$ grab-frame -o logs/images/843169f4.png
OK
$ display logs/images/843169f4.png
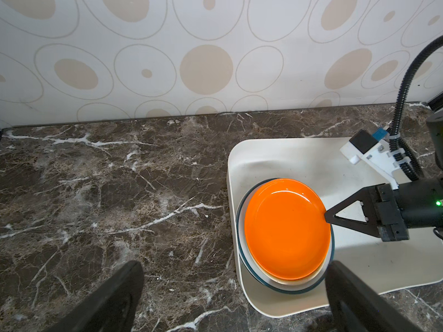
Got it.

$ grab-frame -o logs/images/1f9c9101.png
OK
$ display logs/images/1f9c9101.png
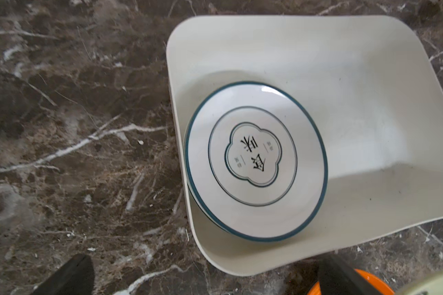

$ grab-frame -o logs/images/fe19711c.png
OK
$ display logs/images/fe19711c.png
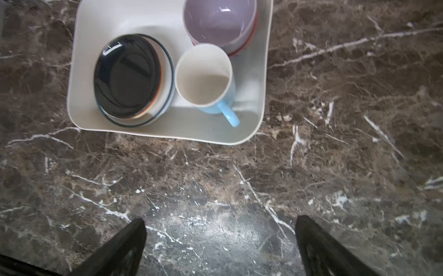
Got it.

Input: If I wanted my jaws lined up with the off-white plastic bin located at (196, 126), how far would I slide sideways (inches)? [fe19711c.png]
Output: 1.9 inches left or so.
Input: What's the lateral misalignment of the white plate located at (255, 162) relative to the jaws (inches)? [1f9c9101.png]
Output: Approximately 2.5 inches right.
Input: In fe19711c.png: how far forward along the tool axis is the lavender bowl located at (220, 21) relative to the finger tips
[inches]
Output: Around 10.6 inches forward.
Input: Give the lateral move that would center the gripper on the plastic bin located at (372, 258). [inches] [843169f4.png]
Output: Estimate: 10.9 inches right.
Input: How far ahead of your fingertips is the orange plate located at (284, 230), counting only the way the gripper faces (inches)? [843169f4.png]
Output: Approx. 7.0 inches.
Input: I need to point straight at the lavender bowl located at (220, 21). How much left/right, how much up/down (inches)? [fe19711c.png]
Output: It needs 0.1 inches right and 5.3 inches up.
